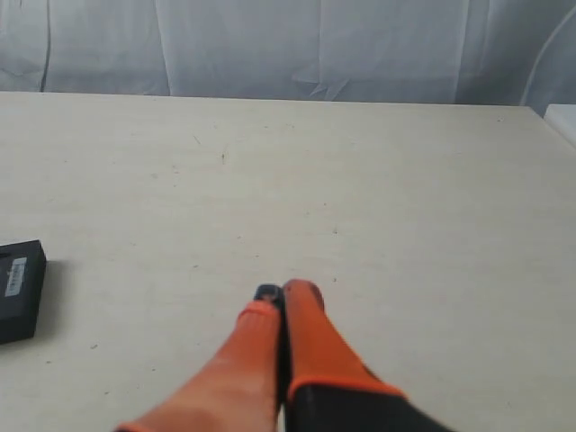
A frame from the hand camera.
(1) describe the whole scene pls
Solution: A pale, lightly marked tabletop fills most of the view, with a grey fabric-like backdrop behind it. A black box-shaped object with a light label-like patch is partly cut off at the left. Orange and black gripper fingers reach in from the bottom centre.
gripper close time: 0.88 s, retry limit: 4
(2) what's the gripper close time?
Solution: The gripper close time is 0.88 s.
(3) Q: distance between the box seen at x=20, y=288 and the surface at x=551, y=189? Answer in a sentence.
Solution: They're about 51 centimetres apart.
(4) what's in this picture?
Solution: An orange and black gripper over a mostly bare light tabletop, with a dark boxy object at the left edge.
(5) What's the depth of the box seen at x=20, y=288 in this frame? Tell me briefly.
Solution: Close to 32 centimetres.
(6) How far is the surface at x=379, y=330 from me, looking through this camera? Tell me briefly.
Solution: Around 33 centimetres.
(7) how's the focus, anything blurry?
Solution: The tabletop is reasonably clear, but the gripper up close is blurry.
